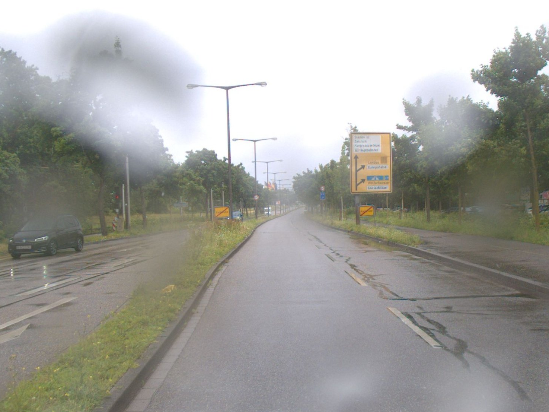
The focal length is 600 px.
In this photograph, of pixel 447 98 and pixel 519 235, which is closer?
pixel 519 235

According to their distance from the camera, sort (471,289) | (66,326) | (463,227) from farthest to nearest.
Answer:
(463,227)
(471,289)
(66,326)

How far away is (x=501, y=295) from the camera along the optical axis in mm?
10608

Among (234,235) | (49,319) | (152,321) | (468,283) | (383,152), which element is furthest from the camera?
(383,152)

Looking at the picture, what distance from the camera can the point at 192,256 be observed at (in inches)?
611

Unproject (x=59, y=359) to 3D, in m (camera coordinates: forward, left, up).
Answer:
(5.73, 2.02, -1.38)

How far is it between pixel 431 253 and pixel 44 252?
16.1 m

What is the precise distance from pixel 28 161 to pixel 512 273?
64079mm

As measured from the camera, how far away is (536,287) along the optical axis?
37.9 feet

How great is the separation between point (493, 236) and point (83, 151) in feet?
92.0

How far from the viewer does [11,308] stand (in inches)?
395

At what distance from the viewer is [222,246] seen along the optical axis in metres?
20.3

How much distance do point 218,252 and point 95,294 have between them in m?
7.42

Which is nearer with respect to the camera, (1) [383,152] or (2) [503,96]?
(2) [503,96]

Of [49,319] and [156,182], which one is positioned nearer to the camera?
[49,319]

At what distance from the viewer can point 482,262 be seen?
15.3m

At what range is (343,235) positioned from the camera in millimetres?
38684

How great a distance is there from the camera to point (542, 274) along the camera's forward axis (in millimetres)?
12302

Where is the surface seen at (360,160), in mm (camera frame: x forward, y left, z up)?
(43695, -6261, 3173)

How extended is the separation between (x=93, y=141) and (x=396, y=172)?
858 inches

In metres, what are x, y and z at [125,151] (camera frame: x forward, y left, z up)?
(46.50, 11.35, 3.97)

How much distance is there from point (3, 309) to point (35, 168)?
61086mm

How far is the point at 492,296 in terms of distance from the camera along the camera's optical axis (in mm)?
10568
